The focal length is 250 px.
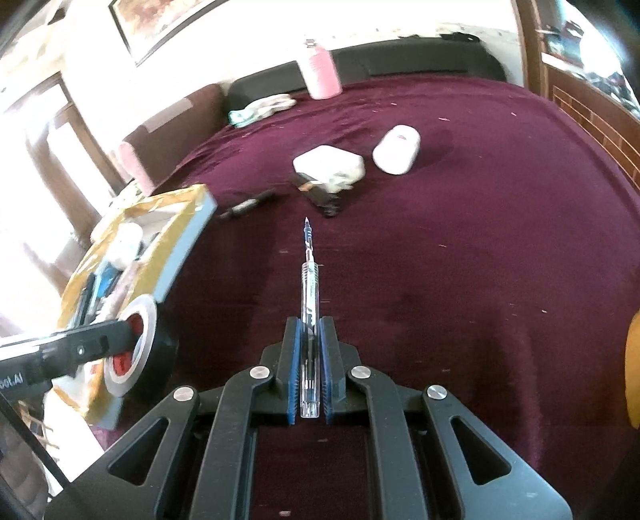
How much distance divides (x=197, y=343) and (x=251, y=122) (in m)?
0.57

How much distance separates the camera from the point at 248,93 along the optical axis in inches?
54.28

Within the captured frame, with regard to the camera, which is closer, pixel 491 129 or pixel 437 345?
pixel 437 345

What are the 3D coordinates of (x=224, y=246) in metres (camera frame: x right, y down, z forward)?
(-0.083, -0.016, 0.238)

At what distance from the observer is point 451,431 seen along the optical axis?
0.155 ft

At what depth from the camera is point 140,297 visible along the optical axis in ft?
0.38

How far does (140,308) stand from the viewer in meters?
0.11

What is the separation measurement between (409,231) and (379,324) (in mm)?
80

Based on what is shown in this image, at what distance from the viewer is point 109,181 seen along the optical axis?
90.69 inches

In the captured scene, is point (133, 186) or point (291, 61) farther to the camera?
point (133, 186)

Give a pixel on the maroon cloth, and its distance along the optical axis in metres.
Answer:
[479,240], 0.150 metres

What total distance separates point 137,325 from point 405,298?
0.17 m

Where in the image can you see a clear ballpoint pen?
(310, 297)

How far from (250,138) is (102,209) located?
10.202 ft

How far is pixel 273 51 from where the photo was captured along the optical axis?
126.3 centimetres

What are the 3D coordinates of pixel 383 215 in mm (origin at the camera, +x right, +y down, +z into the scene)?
(64, -40, 198)

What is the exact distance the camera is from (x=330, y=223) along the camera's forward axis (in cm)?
21.1

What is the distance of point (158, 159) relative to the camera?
1.16 metres

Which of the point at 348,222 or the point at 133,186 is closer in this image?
the point at 348,222
